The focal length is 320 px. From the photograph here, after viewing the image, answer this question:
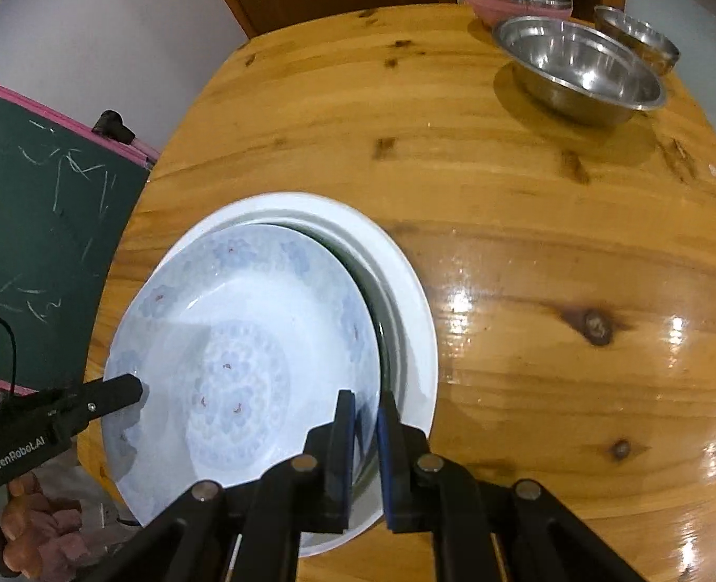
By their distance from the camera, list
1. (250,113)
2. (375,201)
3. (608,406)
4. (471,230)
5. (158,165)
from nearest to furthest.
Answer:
1. (608,406)
2. (471,230)
3. (375,201)
4. (250,113)
5. (158,165)

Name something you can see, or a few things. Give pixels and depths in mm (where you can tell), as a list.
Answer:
- patterned plate (237, 354): 161 mm
- bowls (581, 67)
- glossy wooden table (547, 280): 157 mm

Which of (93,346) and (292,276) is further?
(93,346)

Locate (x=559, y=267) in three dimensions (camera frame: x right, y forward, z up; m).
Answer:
(0.114, 0.157, 0.015)

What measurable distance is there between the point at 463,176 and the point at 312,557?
25.2cm

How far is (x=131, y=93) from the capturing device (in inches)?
26.23

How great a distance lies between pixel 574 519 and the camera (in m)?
0.046

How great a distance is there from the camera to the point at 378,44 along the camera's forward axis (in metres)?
0.286

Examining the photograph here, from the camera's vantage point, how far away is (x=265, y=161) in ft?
0.824

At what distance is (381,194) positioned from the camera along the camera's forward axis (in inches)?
8.06

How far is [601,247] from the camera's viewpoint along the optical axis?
153 millimetres

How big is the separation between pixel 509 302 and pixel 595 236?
0.076 m

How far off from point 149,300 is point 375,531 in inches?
7.52

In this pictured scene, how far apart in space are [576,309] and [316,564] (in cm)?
20.7

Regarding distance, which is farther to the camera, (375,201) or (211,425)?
(375,201)

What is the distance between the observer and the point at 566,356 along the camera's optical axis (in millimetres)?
140

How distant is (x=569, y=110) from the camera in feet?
0.559

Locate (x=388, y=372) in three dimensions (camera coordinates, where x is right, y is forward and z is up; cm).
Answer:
(1.4, 14.1, -3.7)
